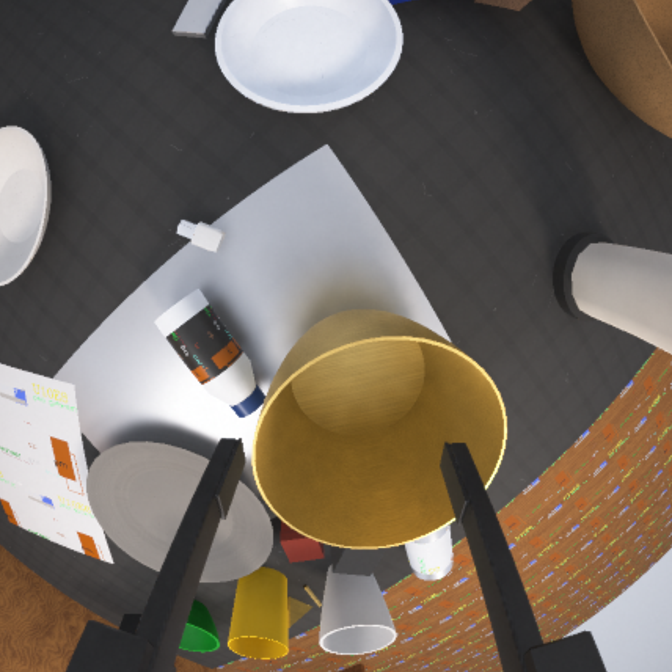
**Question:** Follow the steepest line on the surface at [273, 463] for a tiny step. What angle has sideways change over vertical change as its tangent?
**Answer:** 3 degrees.

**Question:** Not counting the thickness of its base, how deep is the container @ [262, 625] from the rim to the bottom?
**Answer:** 0.098 m.

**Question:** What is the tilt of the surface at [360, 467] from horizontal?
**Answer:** 81 degrees.

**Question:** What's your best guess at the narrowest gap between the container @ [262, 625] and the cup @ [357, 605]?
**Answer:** 0.039 m.

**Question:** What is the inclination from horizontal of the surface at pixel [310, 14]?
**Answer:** 0 degrees.

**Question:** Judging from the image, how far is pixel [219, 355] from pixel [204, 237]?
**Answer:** 0.092 m.

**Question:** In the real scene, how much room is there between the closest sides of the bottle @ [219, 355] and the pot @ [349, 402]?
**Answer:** 0.014 m.

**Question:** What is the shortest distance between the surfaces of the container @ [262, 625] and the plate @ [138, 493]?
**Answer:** 0.011 m.

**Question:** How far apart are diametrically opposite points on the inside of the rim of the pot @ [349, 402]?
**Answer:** 0.148 m.

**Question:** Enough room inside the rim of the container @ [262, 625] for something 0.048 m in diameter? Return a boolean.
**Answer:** True

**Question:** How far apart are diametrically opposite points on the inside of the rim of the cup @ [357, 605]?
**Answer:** 0.080 m.

